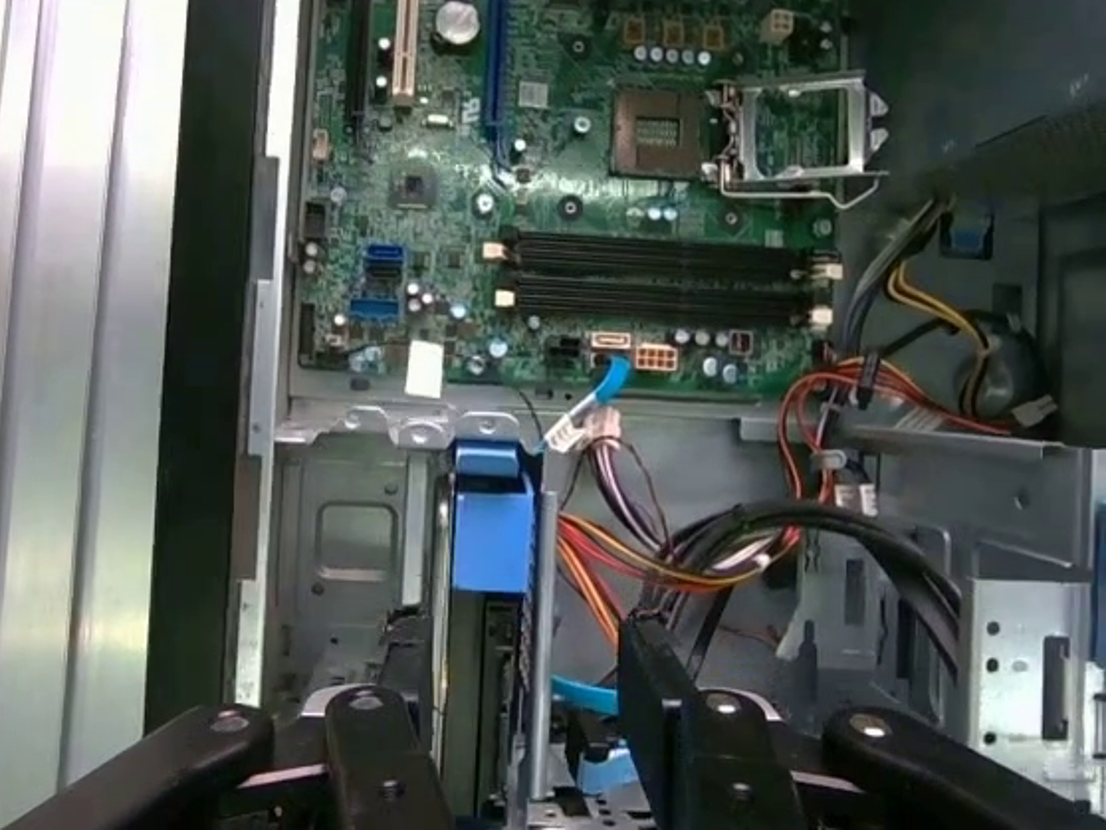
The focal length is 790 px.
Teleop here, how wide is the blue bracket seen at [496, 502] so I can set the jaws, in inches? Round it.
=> approximately 1 inch
